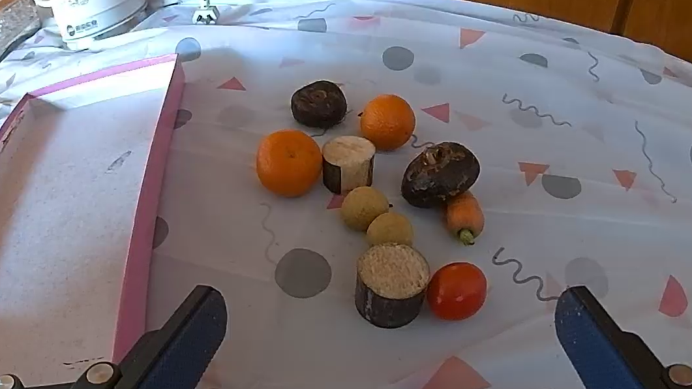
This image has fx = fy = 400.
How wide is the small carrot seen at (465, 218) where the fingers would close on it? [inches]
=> The small carrot seen at (465, 218): about 1.0 inches.
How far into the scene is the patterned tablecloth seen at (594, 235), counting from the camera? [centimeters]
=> The camera is 23.6 centimeters from the patterned tablecloth seen at (594, 235).
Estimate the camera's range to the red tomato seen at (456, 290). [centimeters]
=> Its depth is about 17.9 centimeters.
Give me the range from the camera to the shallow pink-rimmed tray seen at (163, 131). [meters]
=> Approximately 0.249 meters.
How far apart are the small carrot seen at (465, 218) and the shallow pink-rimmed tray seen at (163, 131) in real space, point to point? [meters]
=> 0.210 meters or so.
